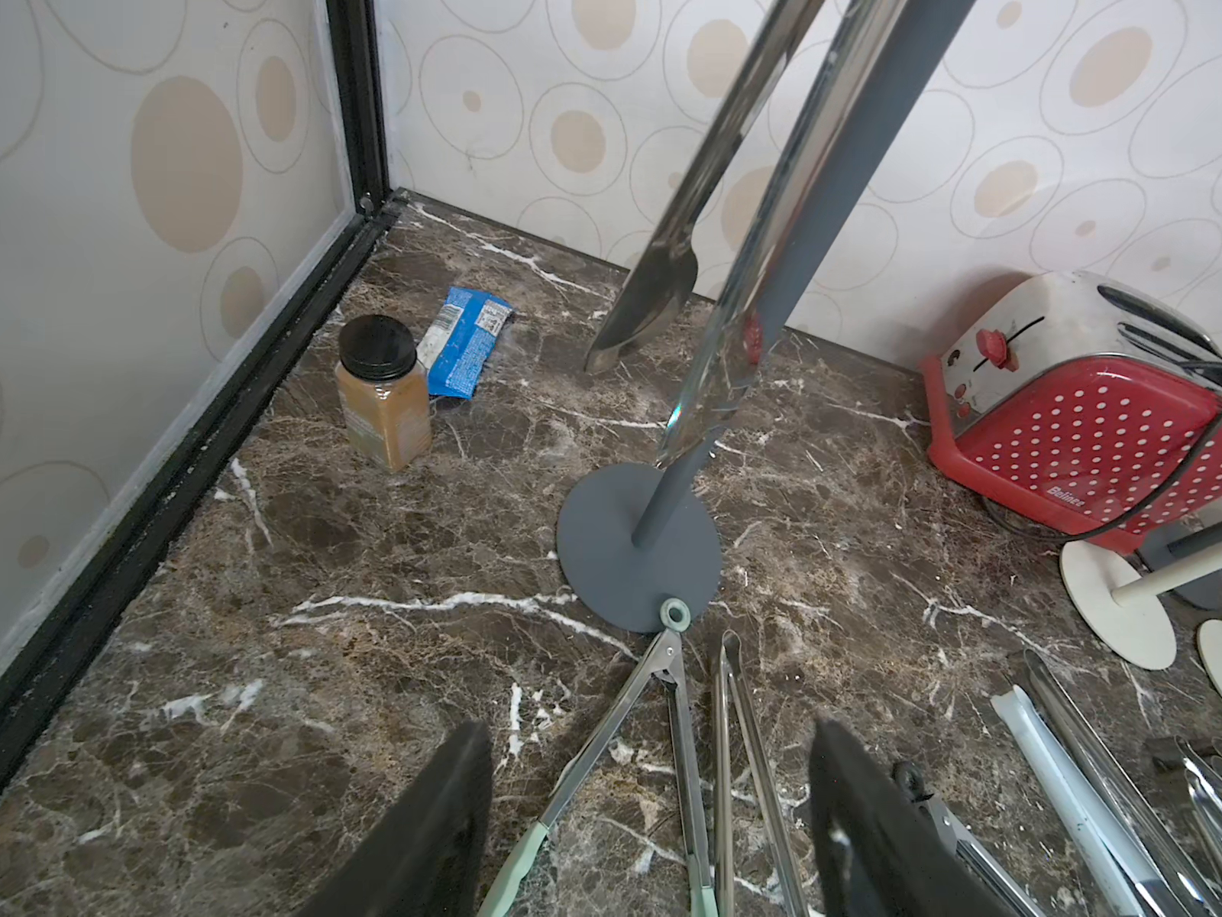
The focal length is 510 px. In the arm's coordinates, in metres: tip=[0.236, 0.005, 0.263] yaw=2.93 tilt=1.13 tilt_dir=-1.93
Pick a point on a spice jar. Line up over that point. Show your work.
Spice jar: pixel (378, 374)
Going straight down, the gripper lands at: (515, 826)
Gap right in the image: about -0.122 m
Gap up in the image: about 0.208 m
Image right, in the arm's axes = (cos(yaw), sin(yaw)) = (cos(2.93), sin(2.93)) = (-0.978, 0.210)
Image up, in the arm's axes = (-sin(yaw), cos(yaw)) = (-0.210, -0.978)
Move = gap right * image right + gap up * image up = -0.122 * (-0.978, 0.210) + 0.208 * (-0.210, -0.978) = (0.076, -0.229) m
Goal = tip + move = (0.236, 0.005) + (0.076, -0.229) = (0.312, -0.224) m
Distance to move = sqrt(0.076^2 + (-0.229)^2) = 0.241 m
Already lined up (within 0.02 m)? 0.241 >= 0.02, so no
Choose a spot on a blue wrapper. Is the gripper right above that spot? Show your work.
Blue wrapper: pixel (454, 348)
Going straight down, the gripper lands at: (515, 826)
Gap right in the image: about -0.102 m
Gap up in the image: about 0.323 m
Image right, in the arm's axes = (cos(yaw), sin(yaw)) = (cos(2.93), sin(2.93)) = (-0.978, 0.210)
Image up, in the arm's axes = (-sin(yaw), cos(yaw)) = (-0.210, -0.978)
Move = gap right * image right + gap up * image up = -0.102 * (-0.978, 0.210) + 0.323 * (-0.210, -0.978) = (0.032, -0.337) m
Goal = tip + move = (0.236, 0.005) + (0.032, -0.337) = (0.268, -0.332) m
Distance to move = sqrt(0.032^2 + (-0.337)^2) = 0.339 m
Lined up (within 0.02 m)? 0.339 >= 0.02, so no
